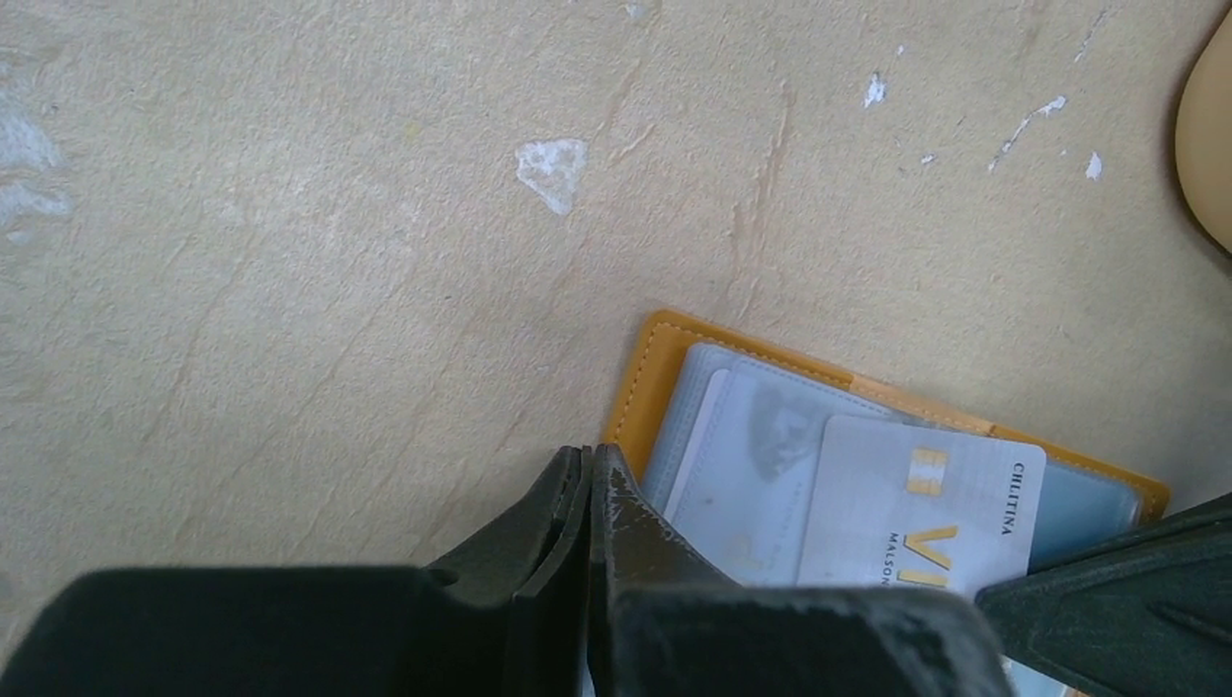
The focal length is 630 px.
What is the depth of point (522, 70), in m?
0.141
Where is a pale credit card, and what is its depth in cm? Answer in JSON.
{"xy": [926, 492], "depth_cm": 15.2}
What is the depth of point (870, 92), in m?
0.157
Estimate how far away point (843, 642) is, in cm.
3.1
